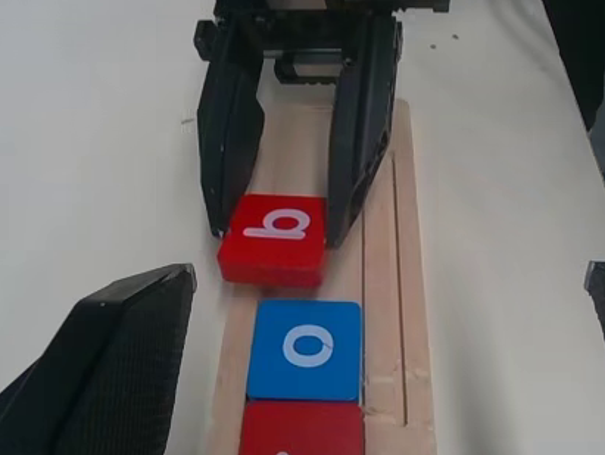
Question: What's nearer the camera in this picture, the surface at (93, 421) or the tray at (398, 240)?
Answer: surface at (93, 421)

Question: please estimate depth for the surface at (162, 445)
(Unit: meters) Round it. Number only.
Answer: 0.09

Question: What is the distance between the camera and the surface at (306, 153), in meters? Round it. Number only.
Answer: 0.22

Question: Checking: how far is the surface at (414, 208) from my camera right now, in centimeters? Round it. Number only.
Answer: 20

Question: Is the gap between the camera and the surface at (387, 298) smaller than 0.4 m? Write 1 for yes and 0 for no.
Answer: 1

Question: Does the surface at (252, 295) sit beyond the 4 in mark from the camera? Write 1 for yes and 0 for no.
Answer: 1

